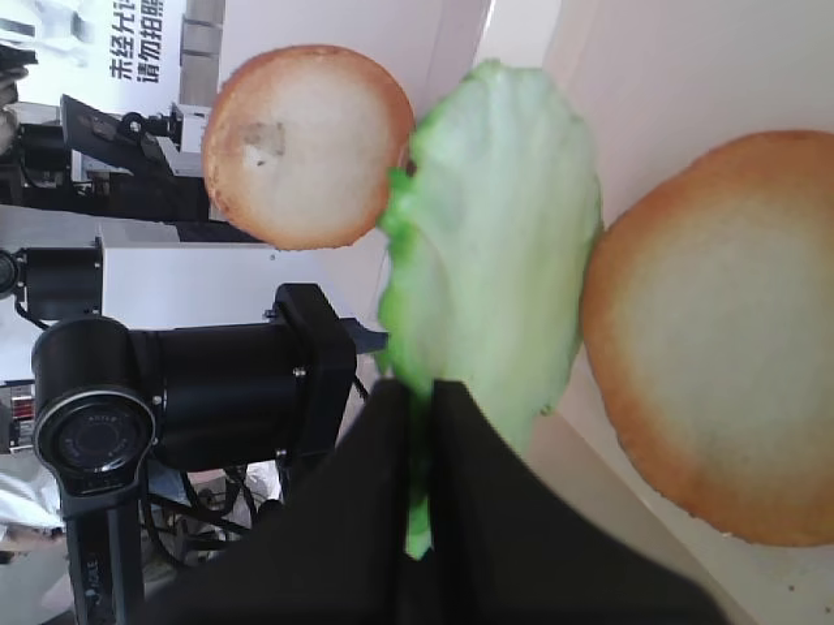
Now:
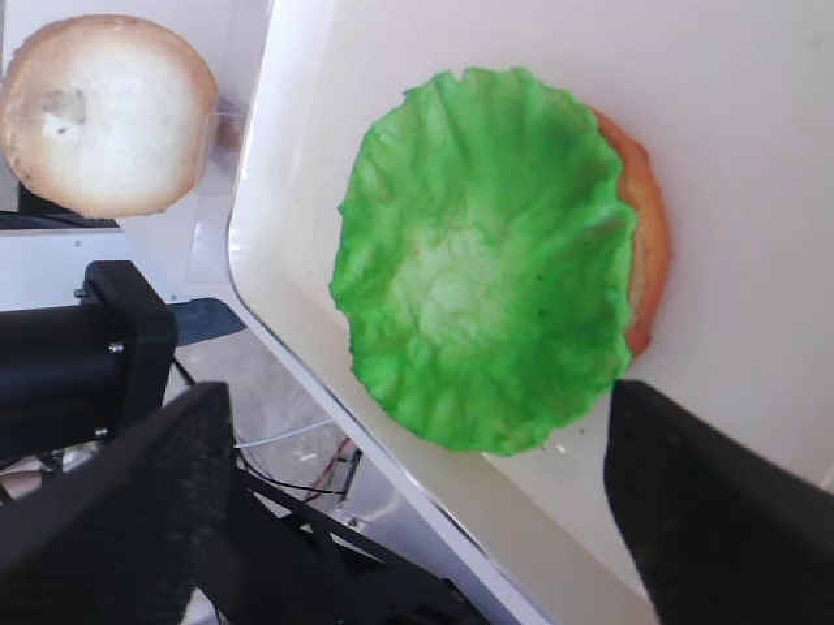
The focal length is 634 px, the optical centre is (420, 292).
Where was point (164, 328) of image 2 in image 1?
[344, 357]
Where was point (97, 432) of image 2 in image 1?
[277, 453]
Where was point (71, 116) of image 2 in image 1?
[270, 148]
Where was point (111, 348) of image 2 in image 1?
[294, 372]
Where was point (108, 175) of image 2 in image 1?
[301, 207]
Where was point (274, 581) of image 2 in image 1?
out of view
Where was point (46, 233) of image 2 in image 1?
[248, 248]
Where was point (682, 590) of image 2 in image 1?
on the gripper
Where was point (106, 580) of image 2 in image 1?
on the gripper
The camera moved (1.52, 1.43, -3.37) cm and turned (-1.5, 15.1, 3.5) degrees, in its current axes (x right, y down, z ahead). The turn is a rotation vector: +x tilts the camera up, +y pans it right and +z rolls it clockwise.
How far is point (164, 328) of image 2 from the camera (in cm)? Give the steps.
Same point in image 1: (344, 357)
Lens distortion: small
Without the rotation = (344, 357) rotated by (1.5, -15.1, -3.5) degrees = (169, 354)
Shift in y = 354 - 328 = 26 px
Pixels from centre = 354 - 292 = 62 px
Depth = (focal length · move down - pixels from centre · move ahead) / shift = (634 · 1.43 - 62 · (-3.37)) / 26 = (906.62 - (-208.94)) / 26 = 1115.56 / 26 = 42.9 cm
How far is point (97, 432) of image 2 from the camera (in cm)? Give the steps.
Same point in image 1: (277, 453)
Lens distortion: small
Without the rotation = (277, 453) rotated by (1.5, -15.1, -3.5) degrees = (99, 465)
Shift in y = 465 - 432 = 33 px
Pixels from centre = 465 - 292 = 173 px
Depth = (focal length · move down - pixels from centre · move ahead) / shift = (634 · 1.43 - 173 · (-3.37)) / 33 = (906.62 - (-583.01)) / 33 = 1489.63 / 33 = 45.1 cm
